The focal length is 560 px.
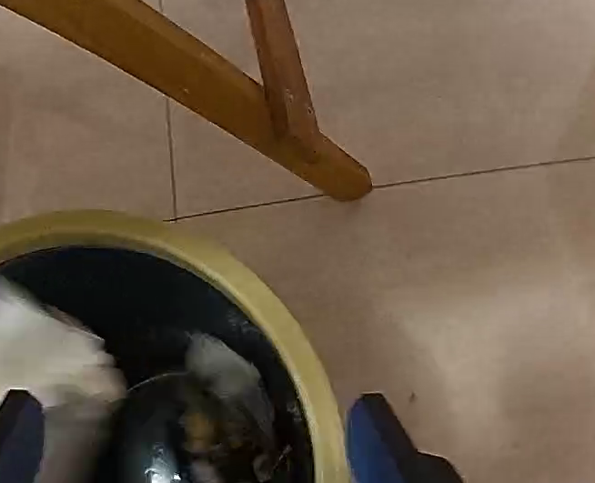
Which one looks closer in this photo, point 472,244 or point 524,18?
point 472,244

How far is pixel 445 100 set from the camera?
588mm

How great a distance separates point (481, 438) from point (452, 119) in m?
0.324

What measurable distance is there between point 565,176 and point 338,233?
262mm

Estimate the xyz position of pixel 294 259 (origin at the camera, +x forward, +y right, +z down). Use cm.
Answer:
(52.1, -0.3, 1.7)

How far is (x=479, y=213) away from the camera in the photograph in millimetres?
538

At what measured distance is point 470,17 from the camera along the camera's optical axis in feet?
2.093

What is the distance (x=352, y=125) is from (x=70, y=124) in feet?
1.007

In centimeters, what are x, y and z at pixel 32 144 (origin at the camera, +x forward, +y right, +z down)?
(56.5, -29.1, -11.2)

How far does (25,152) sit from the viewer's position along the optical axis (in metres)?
0.560

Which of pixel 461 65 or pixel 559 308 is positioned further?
pixel 461 65

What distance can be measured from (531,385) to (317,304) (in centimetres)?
21.8

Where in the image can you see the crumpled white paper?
[7,369]

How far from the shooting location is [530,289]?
51.0 cm

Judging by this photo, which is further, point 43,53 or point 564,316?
point 43,53

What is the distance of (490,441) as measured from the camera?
1.516 ft

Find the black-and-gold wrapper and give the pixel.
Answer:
(224,438)

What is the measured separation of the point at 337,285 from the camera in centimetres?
51.3

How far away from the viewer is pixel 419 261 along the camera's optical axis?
52.1cm
